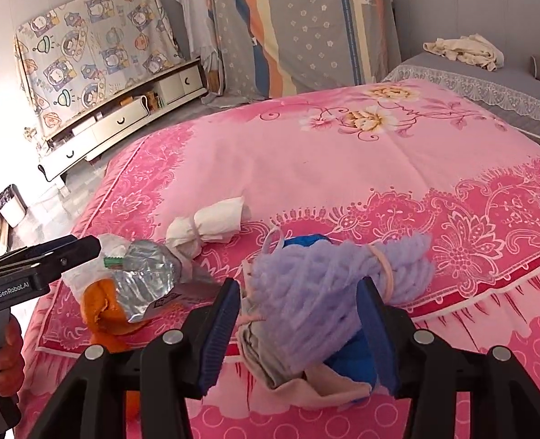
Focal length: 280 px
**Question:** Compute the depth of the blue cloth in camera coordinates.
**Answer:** 13 cm.

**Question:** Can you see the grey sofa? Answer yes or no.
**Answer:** Yes.

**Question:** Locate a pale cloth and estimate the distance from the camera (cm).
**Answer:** [299, 378], 13 cm

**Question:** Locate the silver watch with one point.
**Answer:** No silver watch visible.

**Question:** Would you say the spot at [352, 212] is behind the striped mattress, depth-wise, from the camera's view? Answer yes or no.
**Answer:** No striped mattress in this image.

